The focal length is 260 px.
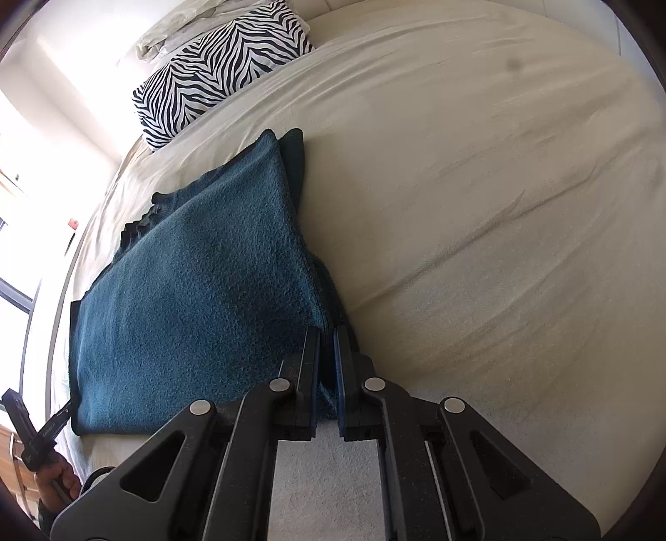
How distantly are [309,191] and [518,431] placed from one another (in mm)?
212

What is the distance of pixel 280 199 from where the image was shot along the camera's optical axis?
0.607 feet

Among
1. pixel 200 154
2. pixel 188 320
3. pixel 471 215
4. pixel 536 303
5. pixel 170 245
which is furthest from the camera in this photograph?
pixel 200 154

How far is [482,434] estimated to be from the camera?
0.168ft

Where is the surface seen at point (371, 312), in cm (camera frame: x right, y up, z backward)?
(2.4, -2.3, -13.6)

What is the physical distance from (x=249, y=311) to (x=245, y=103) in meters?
0.485

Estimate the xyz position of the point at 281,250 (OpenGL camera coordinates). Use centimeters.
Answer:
(-2.9, 1.2, -16.0)

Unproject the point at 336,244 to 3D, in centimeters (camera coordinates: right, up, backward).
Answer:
(0.6, 1.6, -16.7)

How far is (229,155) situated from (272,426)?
344 millimetres

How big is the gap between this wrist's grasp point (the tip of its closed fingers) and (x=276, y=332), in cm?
3.1

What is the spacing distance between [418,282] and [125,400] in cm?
29.9

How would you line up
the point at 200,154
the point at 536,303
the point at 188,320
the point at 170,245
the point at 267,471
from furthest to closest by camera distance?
the point at 200,154 → the point at 170,245 → the point at 188,320 → the point at 536,303 → the point at 267,471

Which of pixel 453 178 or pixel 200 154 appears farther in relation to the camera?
pixel 200 154

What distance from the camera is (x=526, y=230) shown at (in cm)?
10.8

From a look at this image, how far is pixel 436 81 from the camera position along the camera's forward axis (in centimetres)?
21.4

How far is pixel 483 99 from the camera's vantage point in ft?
0.561

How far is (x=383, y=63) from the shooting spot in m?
0.287

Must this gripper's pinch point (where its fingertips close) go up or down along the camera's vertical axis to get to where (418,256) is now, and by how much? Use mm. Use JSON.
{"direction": "up", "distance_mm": 43}

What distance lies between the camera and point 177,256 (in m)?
0.205

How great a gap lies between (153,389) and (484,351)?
0.784 feet

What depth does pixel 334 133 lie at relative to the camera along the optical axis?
0.754 ft

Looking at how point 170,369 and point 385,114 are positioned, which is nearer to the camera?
point 170,369

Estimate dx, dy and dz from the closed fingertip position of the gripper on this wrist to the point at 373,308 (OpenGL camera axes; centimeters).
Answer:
(2.4, 1.5, -0.7)

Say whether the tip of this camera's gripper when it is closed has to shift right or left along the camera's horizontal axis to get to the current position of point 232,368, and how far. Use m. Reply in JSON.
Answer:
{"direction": "left", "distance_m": 0.059}

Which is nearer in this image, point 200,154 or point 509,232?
point 509,232

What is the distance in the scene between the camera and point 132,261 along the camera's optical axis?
0.252 meters

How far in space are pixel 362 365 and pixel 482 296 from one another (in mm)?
70
